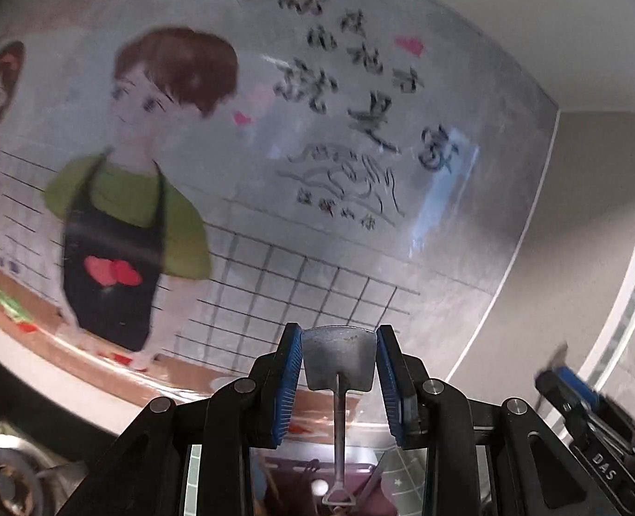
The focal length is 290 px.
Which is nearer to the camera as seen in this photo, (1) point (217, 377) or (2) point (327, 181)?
(2) point (327, 181)

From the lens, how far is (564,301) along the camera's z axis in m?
0.265

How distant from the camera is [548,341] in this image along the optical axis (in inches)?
10.68

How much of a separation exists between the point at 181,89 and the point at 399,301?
0.367 metres

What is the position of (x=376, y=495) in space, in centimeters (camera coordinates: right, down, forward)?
(6.7, 29.7, 25.8)

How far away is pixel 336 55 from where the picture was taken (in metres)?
0.253

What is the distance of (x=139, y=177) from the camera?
26.3cm

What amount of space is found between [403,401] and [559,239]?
39.3 centimetres

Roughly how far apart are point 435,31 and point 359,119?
0.170m

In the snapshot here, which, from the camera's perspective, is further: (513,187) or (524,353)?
(513,187)

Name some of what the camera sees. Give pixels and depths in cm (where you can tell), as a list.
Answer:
- purple utensil holder (374, 512)
- small metal spatula (337, 364): 12.2 cm

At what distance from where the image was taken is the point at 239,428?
2.46 inches

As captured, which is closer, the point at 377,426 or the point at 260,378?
the point at 260,378

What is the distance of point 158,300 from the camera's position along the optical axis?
1.015ft

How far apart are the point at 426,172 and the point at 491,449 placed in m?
0.307

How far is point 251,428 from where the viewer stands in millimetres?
69

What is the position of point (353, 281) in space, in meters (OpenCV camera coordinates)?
(0.043, 0.029, 0.340)

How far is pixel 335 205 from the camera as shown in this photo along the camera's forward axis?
1.009 ft
